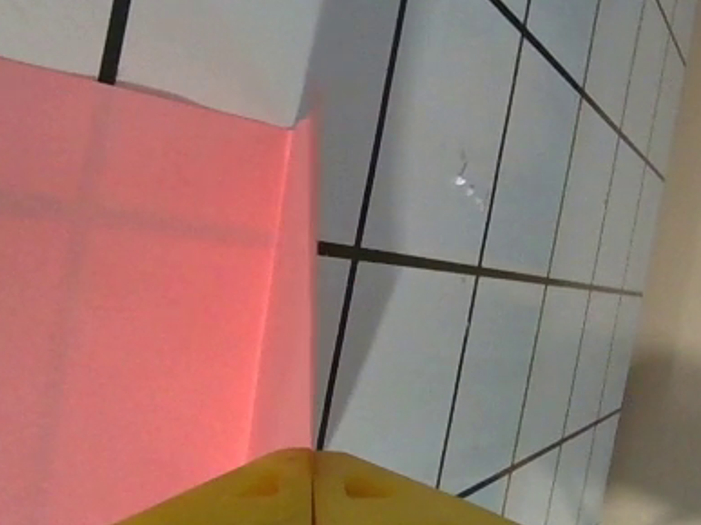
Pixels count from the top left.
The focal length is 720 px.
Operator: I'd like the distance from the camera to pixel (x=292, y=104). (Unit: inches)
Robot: Its depth is about 6.8 inches.
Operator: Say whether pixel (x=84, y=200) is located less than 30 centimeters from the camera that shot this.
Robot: Yes
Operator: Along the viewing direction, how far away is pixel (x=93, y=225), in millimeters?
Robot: Close to 128 millimeters.
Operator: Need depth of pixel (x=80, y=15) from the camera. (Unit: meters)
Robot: Roughly 0.118 meters from the viewpoint.
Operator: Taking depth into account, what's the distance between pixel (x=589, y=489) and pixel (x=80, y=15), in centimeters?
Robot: I'd say 56.5 centimeters.
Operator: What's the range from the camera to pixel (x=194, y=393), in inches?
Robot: The depth is 6.3 inches.
